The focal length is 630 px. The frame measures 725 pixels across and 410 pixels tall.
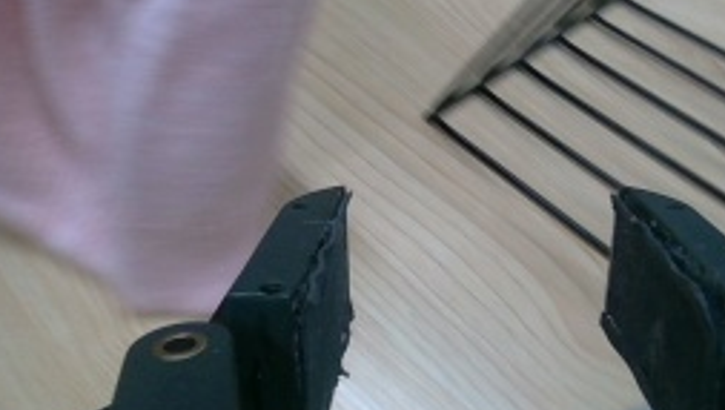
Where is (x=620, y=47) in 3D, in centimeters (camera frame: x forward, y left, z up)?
(32.7, -14.2, 8.7)

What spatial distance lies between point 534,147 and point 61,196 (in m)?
0.200

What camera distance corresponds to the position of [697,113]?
0.295 meters

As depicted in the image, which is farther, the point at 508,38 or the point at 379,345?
the point at 508,38

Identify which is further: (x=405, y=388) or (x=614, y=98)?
(x=614, y=98)

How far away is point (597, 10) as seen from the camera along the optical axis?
0.348m

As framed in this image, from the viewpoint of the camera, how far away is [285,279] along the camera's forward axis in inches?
2.98

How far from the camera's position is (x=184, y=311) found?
241 millimetres

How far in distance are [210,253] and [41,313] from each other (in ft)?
0.223

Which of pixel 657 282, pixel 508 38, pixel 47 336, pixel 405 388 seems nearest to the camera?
pixel 657 282

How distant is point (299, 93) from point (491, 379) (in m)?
0.168

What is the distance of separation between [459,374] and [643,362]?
5.55 inches

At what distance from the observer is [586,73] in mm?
314

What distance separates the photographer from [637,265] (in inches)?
3.34

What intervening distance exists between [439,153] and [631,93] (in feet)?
0.359

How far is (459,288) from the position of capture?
241mm

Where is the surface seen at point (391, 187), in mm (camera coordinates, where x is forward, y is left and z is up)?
(272, -13, 8)

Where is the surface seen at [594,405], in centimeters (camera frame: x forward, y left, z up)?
(20.9, -8.1, -7.0)

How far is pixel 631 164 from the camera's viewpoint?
276mm

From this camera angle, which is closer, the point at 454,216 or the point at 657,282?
the point at 657,282

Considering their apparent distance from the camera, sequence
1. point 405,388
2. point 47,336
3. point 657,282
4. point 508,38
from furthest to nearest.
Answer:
point 508,38 > point 47,336 > point 405,388 > point 657,282

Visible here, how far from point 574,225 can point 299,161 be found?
0.123m

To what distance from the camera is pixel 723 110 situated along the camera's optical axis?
0.295m
